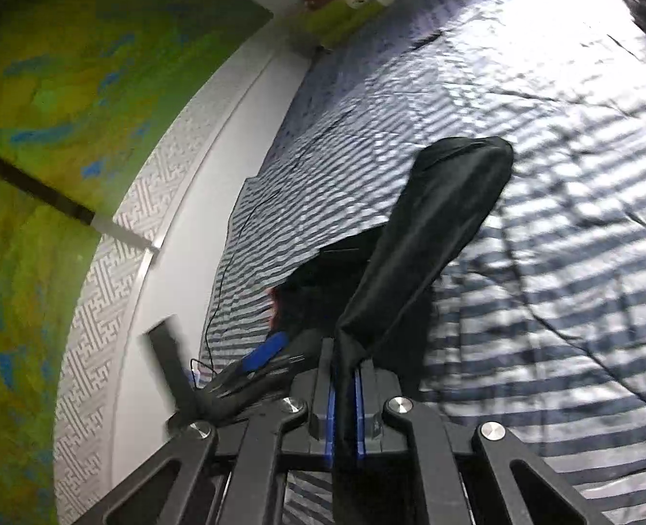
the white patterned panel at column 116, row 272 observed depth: 62 centimetres
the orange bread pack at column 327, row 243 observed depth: No orange bread pack visible
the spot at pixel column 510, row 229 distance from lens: 19 centimetres
